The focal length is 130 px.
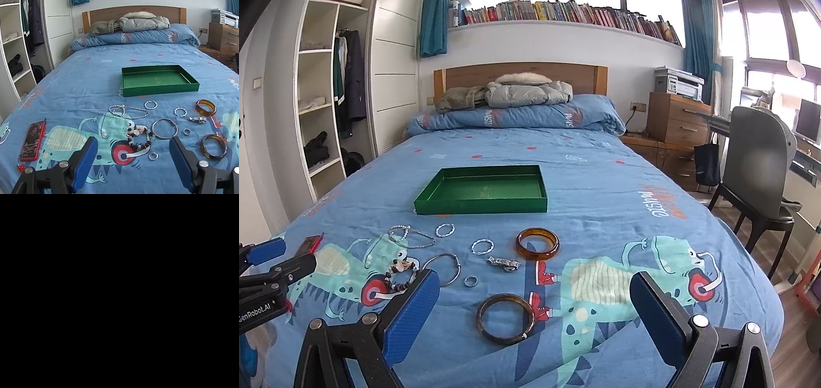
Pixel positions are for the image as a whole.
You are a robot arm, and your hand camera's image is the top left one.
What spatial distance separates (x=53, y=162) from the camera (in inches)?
10.82

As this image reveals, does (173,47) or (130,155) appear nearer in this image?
(130,155)

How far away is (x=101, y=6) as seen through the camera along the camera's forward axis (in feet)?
5.304

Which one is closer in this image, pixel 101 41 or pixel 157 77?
pixel 157 77

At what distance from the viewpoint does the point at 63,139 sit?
33.8 centimetres

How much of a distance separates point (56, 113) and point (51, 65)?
1272 millimetres

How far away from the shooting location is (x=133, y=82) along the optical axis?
0.545 m

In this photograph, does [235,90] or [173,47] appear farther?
[173,47]

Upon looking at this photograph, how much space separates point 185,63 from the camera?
2.404ft

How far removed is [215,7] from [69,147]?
255.6cm

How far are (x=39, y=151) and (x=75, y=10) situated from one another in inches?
83.47

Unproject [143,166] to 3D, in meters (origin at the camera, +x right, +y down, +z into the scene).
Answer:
(0.048, 0.150, 0.249)

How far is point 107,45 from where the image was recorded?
1424mm

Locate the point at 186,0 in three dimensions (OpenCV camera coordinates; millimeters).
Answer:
(968, -1514, 1393)

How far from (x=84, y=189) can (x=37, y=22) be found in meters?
1.591

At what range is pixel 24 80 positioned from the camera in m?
1.185

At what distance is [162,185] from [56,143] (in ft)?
0.972

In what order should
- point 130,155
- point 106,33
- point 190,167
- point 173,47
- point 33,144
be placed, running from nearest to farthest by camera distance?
point 190,167 < point 130,155 < point 33,144 < point 173,47 < point 106,33

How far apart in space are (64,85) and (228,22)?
2.241 meters

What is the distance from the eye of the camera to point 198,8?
1.413 m

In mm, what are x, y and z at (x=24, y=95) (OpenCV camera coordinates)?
(-1132, -30, 1230)

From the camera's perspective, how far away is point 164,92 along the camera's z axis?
0.449 meters

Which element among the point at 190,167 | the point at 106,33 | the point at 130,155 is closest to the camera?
the point at 190,167
